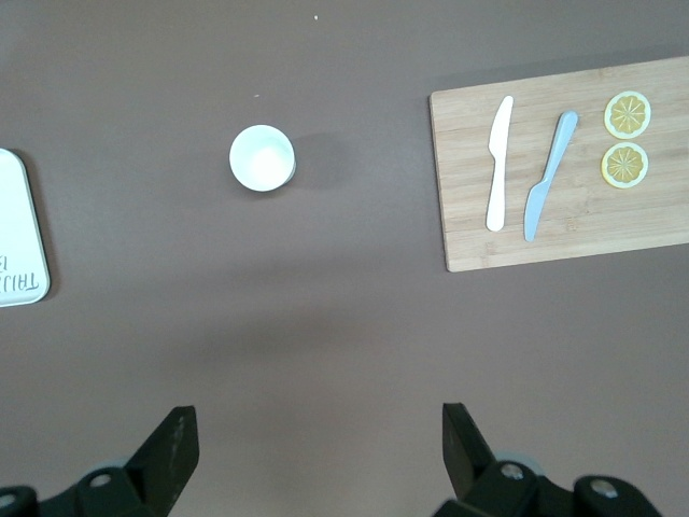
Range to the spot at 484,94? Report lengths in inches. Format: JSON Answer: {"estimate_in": 21.1}
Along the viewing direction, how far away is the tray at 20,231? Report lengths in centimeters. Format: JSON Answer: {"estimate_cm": 59.0}
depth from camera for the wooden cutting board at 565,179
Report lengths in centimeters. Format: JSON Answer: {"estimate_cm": 54.7}
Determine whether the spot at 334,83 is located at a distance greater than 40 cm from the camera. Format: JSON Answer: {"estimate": true}
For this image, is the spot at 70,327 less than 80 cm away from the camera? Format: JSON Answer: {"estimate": true}
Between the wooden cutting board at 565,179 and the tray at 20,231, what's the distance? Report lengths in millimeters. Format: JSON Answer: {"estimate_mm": 759}
